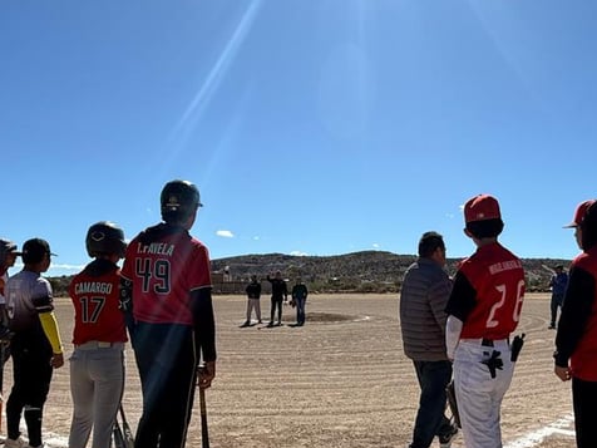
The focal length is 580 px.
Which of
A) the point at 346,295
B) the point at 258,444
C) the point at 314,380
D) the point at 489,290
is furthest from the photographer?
the point at 346,295

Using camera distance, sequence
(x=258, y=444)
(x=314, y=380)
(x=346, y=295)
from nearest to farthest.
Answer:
(x=258, y=444)
(x=314, y=380)
(x=346, y=295)

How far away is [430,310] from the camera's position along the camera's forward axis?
17.5 feet

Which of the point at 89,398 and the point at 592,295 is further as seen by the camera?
the point at 89,398

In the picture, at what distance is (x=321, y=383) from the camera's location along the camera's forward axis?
9905 mm

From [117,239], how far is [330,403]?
4.54 meters

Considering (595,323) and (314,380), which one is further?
(314,380)

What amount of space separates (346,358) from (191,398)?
906cm

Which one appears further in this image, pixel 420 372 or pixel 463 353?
pixel 420 372

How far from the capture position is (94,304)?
4734 millimetres

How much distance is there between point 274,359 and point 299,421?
5.85 m

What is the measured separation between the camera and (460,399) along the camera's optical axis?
12.1ft

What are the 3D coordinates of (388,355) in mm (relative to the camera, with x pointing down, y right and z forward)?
(3179, 2149, 13233)

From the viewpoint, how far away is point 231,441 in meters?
6.32

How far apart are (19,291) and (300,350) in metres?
9.43

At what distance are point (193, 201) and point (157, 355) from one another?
1197 millimetres

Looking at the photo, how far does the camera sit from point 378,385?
9589 millimetres

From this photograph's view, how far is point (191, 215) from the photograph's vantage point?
455cm

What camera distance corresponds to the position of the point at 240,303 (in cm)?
3860

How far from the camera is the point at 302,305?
2251cm

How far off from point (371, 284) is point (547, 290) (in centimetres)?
1762

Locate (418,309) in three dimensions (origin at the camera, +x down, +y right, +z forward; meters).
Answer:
(0.85, 1.16, 5.41)

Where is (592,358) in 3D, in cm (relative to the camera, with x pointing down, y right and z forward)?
(93, 202, 373)
